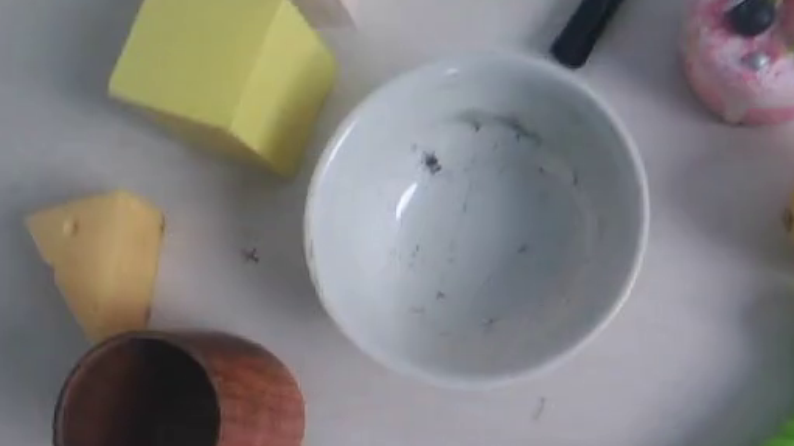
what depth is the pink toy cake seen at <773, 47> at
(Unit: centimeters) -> I'd say 27.5 cm.
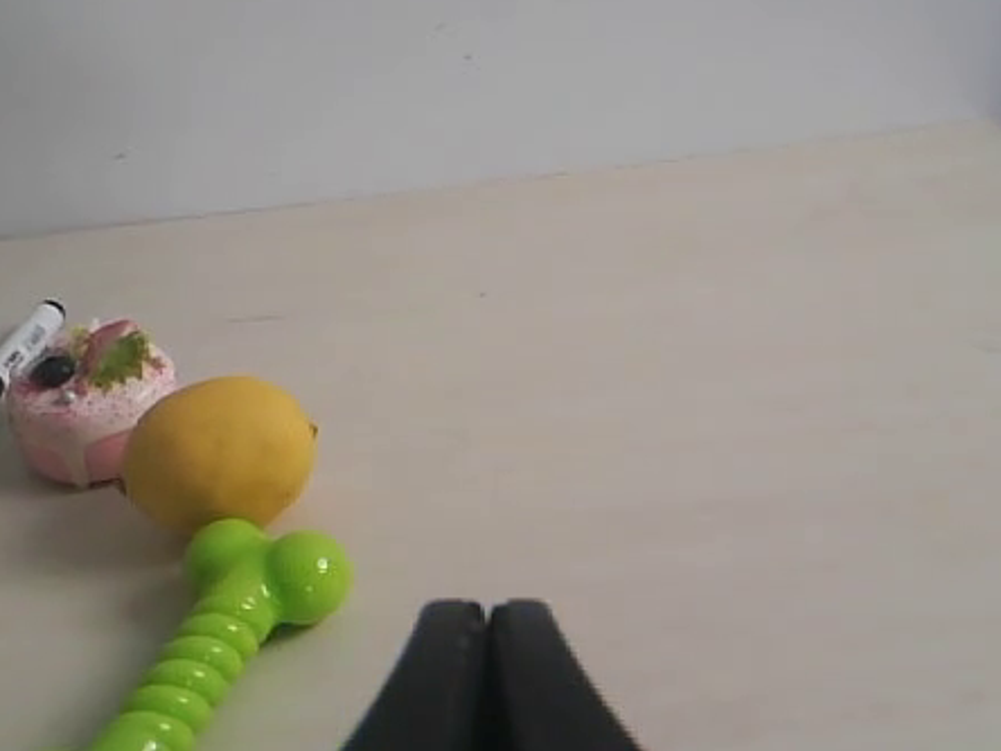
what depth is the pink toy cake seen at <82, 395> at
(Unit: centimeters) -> I'd say 43.7 cm.
